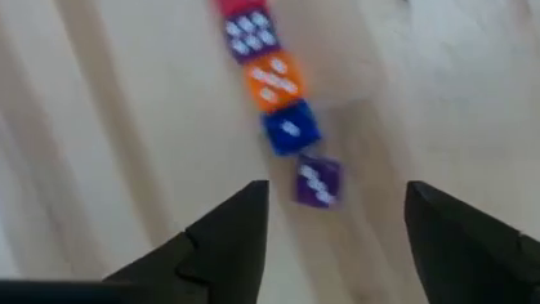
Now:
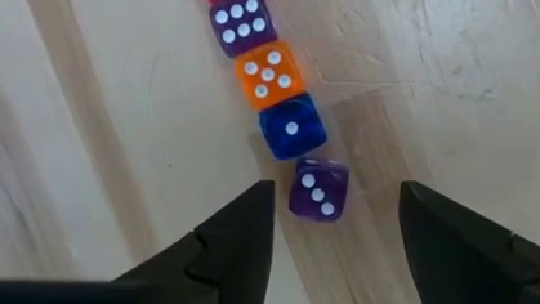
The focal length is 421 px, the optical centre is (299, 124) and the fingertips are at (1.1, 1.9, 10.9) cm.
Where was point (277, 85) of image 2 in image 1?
[281, 89]
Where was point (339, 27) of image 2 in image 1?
[335, 39]
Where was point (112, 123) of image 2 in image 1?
[135, 123]
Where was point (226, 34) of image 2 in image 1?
[236, 44]
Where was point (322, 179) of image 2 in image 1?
[320, 172]
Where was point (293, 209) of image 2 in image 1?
[293, 197]
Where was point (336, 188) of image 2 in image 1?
[332, 180]
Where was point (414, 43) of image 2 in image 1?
[401, 53]
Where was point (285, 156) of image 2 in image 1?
[286, 153]
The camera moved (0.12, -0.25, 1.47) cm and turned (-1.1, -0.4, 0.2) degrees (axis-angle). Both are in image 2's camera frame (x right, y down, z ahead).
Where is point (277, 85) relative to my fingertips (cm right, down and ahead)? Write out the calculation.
Same point in image 1: (281, 89)
Lens distortion: small
With the camera's turn undone = (281, 89) rotated by (1.1, 0.4, -0.2) degrees = (284, 81)
Disparity in x = 284 − 277 = 7 px, too small to triangulate
Estimated depth ≈ 10.0 cm
Right of the camera = (x − centre x) × depth ÷ focal length = (277 − 299) × 10.0 ÷ 421 = -0.5 cm
Down from the camera = (y − centre y) × depth ÷ focal length = (85 − 124) × 10.0 ÷ 421 = -0.9 cm
Offset = (right, down, depth) − fingertips = (-0.5, -0.9, 10.0) − (1.1, 1.9, 10.9) = (-1.6, -2.8, -0.9) cm
Would closing now pinch that exact spot? no
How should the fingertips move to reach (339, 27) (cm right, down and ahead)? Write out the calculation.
Same point in image 1: (335, 39)
Lens distortion: small
With the camera's turn undone = (335, 39) rotated by (1.1, 0.4, -0.2) degrees = (338, 30)
Disparity in y = 30 − 27 = 3 px, too small to triangulate
Estimated depth ≈ 11.0 cm
Right of the camera = (x − centre x) × depth ÷ focal length = (339 − 299) × 11.0 ÷ 421 = 1.0 cm
Down from the camera = (y − centre y) × depth ÷ focal length = (27 − 124) × 11.0 ÷ 421 = -2.5 cm
Offset = (right, down, depth) − fingertips = (1.0, -2.5, 11.0) − (1.1, 1.9, 10.9) = (-0.1, -4.4, 0.1) cm
Would closing now pinch that exact spot? no
